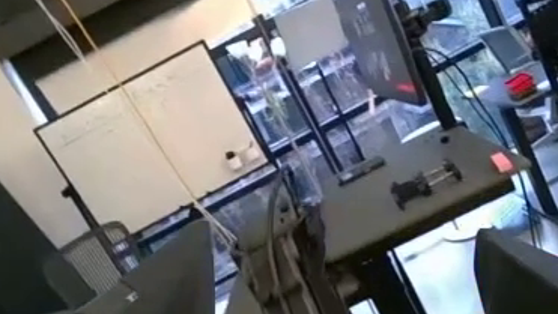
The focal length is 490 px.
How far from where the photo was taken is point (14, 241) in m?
2.785

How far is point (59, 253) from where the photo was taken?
103.63 inches

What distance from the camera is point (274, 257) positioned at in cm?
40.6

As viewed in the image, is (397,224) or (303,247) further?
(397,224)

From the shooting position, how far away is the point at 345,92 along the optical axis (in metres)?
3.538

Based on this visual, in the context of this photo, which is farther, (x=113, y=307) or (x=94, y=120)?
(x=94, y=120)

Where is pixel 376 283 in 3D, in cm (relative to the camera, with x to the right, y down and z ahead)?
(21.2, 27.1, 102.6)

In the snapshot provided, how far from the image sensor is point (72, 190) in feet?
11.108

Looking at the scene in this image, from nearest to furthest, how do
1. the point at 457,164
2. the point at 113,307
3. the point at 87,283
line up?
the point at 113,307
the point at 457,164
the point at 87,283

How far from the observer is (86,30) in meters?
3.534

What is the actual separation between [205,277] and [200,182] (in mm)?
3303

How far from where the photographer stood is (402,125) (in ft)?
11.570

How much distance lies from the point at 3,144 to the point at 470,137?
3.151 m

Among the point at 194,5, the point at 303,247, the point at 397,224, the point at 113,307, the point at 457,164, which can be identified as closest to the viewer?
the point at 113,307

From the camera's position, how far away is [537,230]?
247.7 cm

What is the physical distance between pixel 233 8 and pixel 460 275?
2365mm

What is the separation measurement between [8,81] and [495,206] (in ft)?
10.711

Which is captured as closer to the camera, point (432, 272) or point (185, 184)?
point (432, 272)

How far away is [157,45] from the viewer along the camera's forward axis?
3.580m

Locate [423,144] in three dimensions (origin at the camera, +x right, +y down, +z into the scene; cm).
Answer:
(42.5, -3.5, 139.3)

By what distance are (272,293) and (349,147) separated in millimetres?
3260

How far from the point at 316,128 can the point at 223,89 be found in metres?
0.734

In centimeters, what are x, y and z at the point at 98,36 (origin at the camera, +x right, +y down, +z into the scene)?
(-124.9, -84.2, 358.5)
